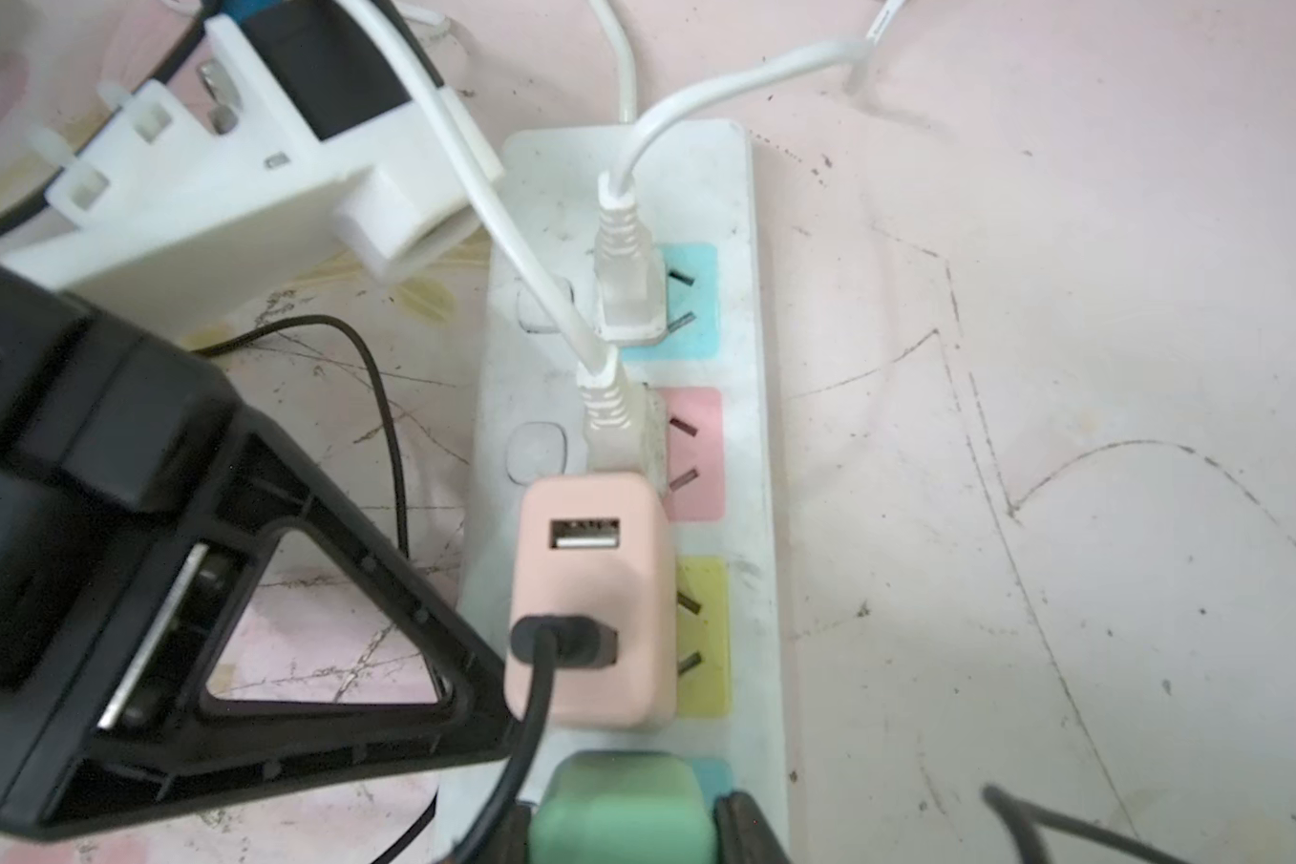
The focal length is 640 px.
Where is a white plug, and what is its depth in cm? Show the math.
Pixel: (626, 258)
Edges: (628, 185), (632, 345)
Size in the image = sqrt((632 - 628)^2 + (345 - 185)^2) = 160 px
Actual size ≈ 4.0 cm
Distance from the camera = focal length * actual size / size in the image = 640 * 4.0 / 160 = 16.0 cm
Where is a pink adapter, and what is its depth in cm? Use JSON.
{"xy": [595, 540], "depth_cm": 11.4}
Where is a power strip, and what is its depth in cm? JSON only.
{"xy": [703, 366], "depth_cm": 17.2}
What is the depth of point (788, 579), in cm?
18.3
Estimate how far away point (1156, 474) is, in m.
0.185
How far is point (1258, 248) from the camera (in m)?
0.204
